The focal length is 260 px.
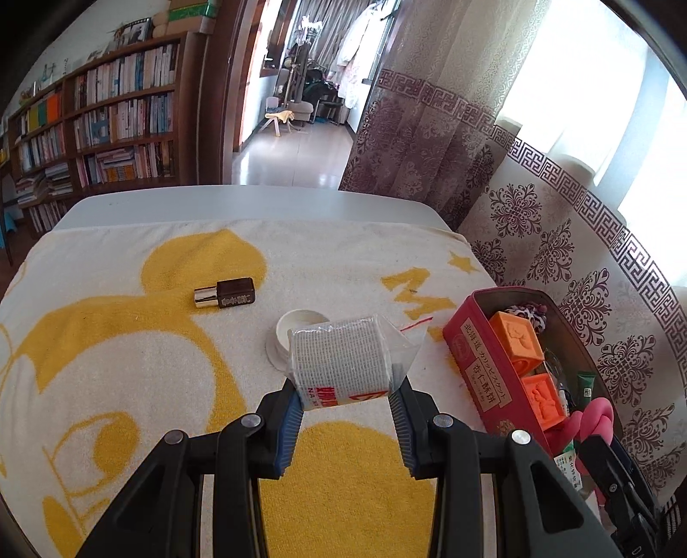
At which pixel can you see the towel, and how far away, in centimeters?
(128, 343), 17.6 centimeters

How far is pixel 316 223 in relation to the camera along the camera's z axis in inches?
14.48

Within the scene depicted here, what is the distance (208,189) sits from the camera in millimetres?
389

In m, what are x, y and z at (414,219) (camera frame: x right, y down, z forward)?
(0.125, -0.153, 0.462)

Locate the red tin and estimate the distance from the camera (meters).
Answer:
(480, 356), 0.221 meters

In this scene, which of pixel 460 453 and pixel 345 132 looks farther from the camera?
pixel 345 132

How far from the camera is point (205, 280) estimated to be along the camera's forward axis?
24.5 cm

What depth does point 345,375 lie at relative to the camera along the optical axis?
10.2 cm

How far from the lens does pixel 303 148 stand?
2.60m

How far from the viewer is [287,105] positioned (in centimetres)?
276.3

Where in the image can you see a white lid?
(300, 323)

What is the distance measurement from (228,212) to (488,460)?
15.95 inches

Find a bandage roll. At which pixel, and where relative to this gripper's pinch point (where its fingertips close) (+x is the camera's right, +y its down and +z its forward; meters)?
(338,360), offset (-0.003, -0.011, -0.026)

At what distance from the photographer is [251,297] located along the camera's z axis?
9.40 inches

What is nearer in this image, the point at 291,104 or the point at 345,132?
the point at 291,104

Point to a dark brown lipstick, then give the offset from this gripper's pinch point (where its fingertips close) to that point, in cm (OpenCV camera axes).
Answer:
(226,293), offset (-11.1, -4.3, 9.4)

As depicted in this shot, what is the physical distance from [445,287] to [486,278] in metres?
0.10

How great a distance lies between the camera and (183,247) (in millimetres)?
274

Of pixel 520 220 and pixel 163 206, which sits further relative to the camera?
pixel 520 220

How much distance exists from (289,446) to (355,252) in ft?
0.93

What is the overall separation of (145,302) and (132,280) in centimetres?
4.8

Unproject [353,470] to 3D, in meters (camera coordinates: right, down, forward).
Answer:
(0.004, 0.121, 0.164)

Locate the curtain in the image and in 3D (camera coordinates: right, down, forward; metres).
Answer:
(558, 240), at (0.377, -0.111, 0.352)
